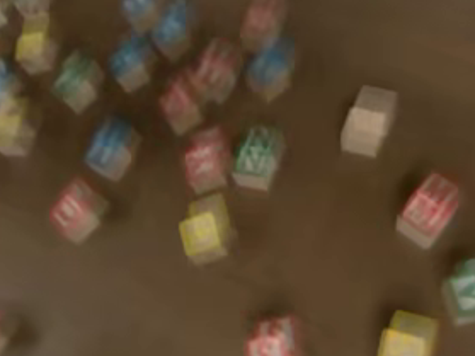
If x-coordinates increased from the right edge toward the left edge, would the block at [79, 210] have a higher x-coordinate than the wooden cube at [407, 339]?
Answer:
yes
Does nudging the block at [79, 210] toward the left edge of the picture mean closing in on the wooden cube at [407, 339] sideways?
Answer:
no
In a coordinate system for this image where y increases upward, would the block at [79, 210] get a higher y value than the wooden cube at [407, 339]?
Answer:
yes
